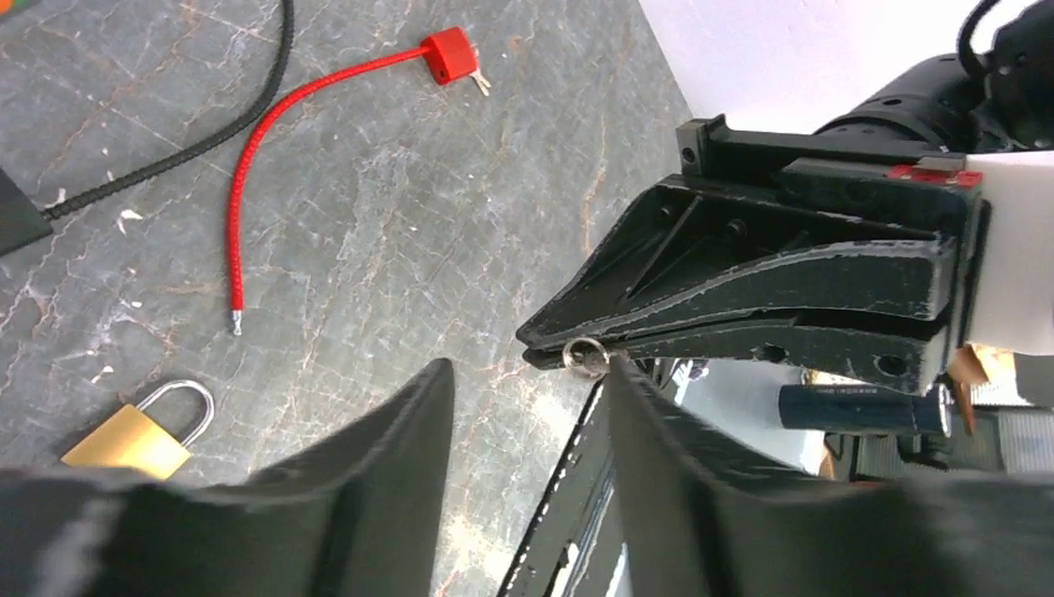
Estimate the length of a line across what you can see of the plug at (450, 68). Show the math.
Physical size ~ 3.6 cm
Opposite edges: (434, 76), (477, 56)
Apparent size = sqrt((477 - 434)**2 + (76 - 56)**2) = 47 px
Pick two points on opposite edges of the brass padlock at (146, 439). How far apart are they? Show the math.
Physical size ~ 3.7 cm
Opposite edges: (121, 408), (173, 472)
Apparent size = sqrt((173 - 121)**2 + (472 - 408)**2) = 82 px
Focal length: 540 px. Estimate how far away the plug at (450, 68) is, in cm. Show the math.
Distance = focal length * physical size / apparent size = 540 * 3.6 / 47 = 41.4 cm
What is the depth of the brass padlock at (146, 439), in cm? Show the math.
Distance = focal length * physical size / apparent size = 540 * 3.7 / 82 = 24.4 cm
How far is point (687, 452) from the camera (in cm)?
8.2
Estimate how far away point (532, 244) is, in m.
0.456
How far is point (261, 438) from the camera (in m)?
0.284
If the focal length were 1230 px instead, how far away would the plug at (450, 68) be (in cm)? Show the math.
Distance = focal length * physical size / apparent size = 1230 * 3.6 / 47 = 94.2 cm
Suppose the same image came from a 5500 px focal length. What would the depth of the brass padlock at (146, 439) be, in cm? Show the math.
Distance = focal length * physical size / apparent size = 5500 * 3.7 / 82 = 248.2 cm
